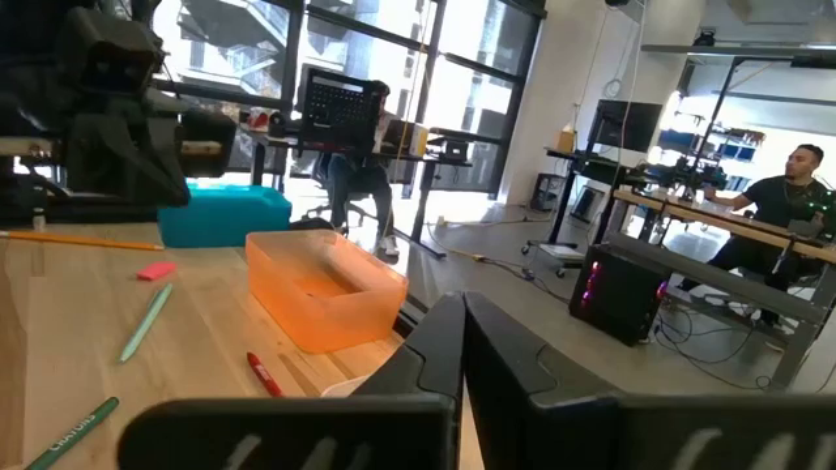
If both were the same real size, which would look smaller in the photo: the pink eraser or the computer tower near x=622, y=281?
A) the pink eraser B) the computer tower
B)
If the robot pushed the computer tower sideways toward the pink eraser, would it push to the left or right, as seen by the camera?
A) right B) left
B)
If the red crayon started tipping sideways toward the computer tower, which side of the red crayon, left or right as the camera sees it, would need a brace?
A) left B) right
B)
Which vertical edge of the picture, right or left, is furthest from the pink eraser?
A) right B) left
A)
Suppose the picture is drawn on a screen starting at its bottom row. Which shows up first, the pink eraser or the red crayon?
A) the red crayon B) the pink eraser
A)
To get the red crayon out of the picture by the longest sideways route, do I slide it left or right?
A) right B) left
A)
